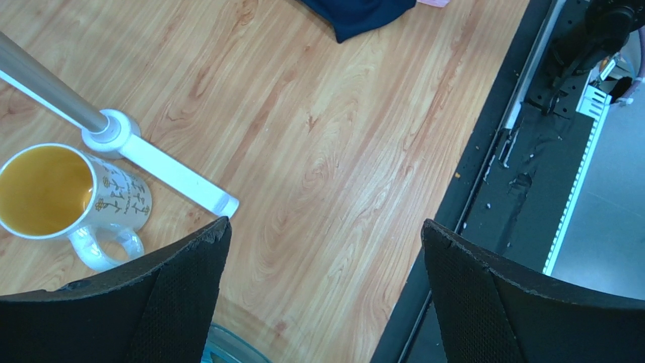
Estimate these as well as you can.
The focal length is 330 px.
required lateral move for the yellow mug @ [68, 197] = left
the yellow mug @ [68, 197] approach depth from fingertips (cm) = 13.3
